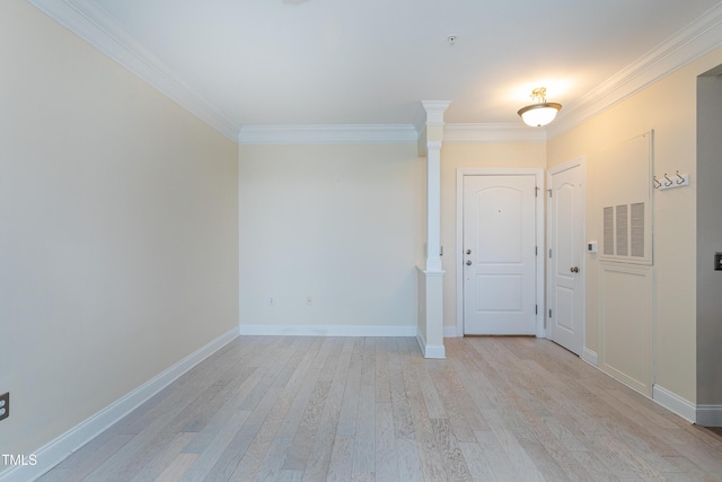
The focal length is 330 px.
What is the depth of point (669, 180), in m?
2.37
